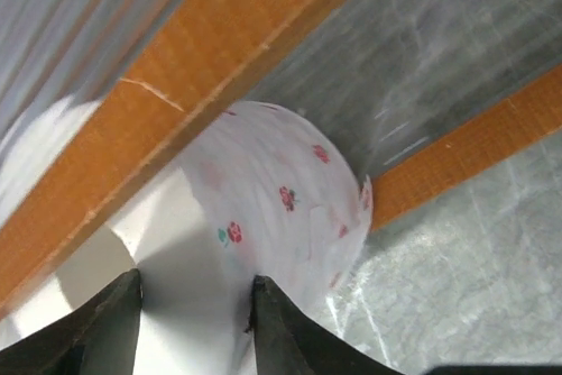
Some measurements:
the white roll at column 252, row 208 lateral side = Right
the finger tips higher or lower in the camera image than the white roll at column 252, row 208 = Lower
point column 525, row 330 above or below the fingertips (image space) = Below
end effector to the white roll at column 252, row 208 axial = 1.9 centimeters
